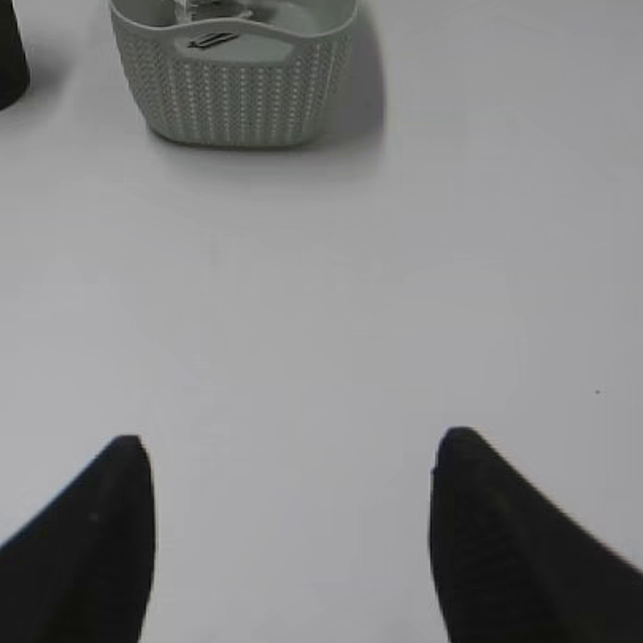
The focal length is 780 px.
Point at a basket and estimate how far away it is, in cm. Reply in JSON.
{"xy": [250, 83], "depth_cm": 45.1}
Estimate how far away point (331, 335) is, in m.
0.41
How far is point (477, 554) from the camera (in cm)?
9.8
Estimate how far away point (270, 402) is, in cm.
38.5
